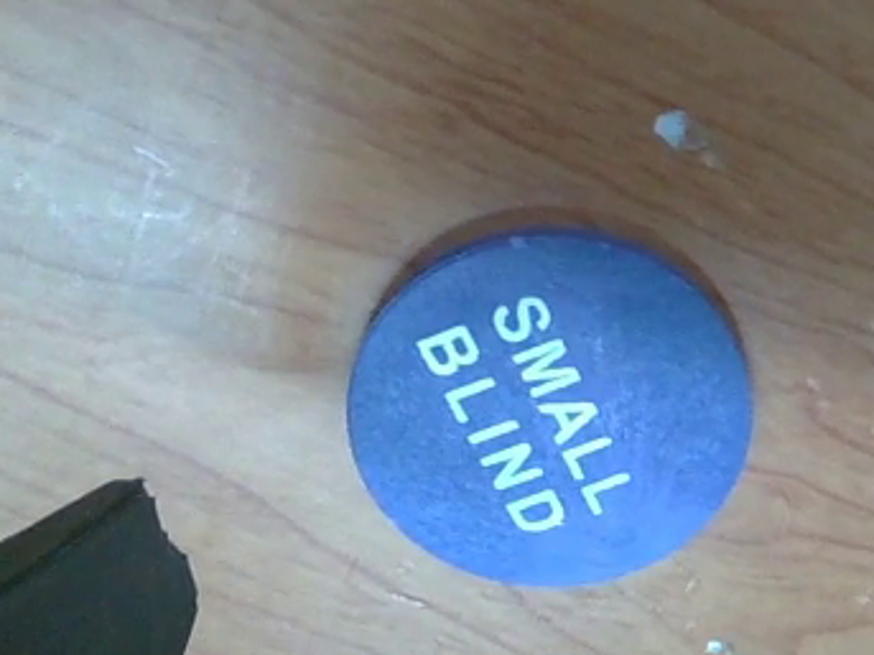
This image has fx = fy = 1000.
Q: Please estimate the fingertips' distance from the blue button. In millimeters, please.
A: Estimated at 22 mm.
